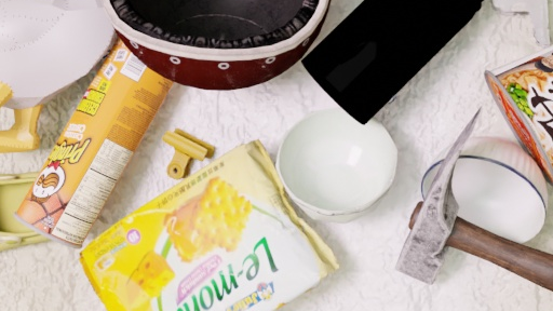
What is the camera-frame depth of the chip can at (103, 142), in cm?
101.4
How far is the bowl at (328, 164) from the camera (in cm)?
96.7
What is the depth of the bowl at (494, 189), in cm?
92.9
